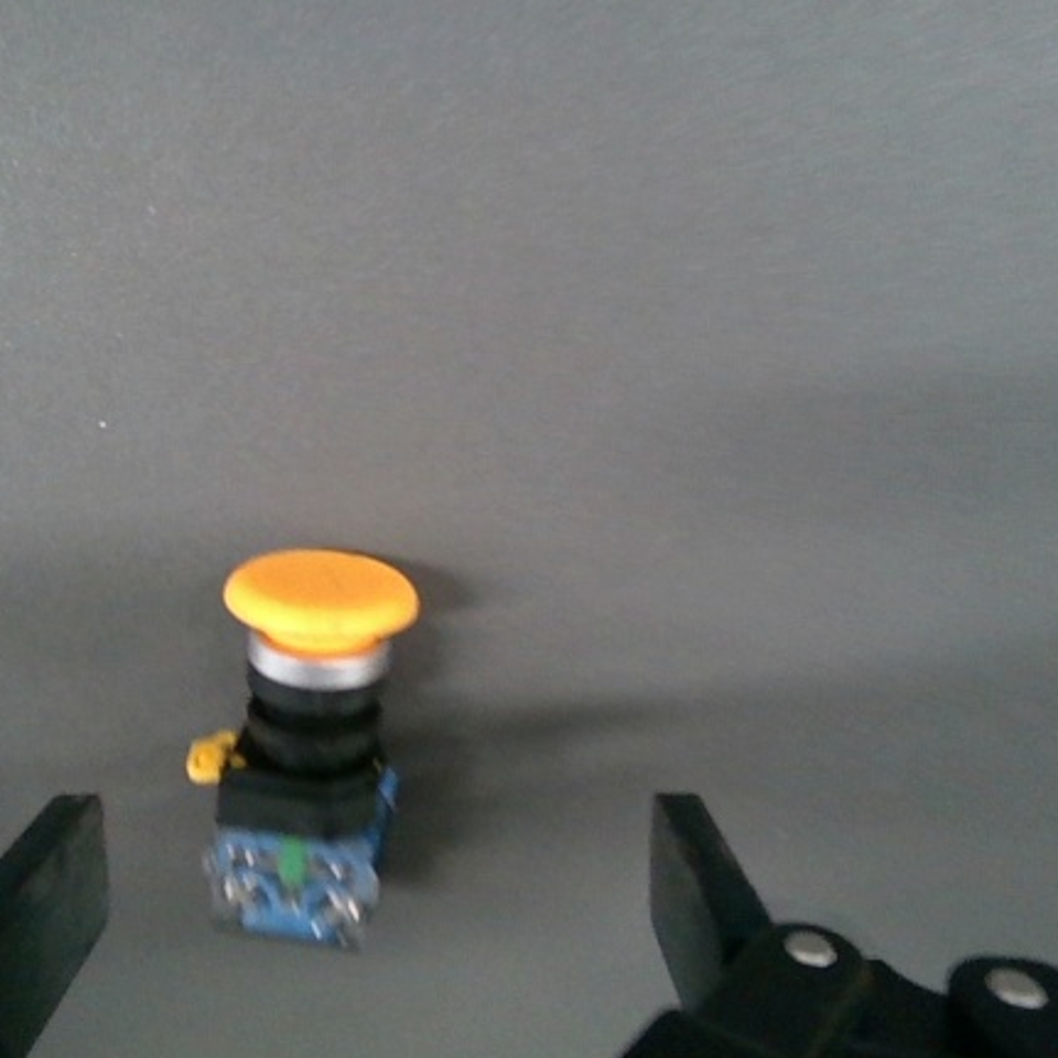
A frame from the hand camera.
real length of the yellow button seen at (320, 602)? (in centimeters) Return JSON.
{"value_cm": 3.9}
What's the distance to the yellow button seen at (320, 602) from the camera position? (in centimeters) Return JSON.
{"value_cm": 19.3}
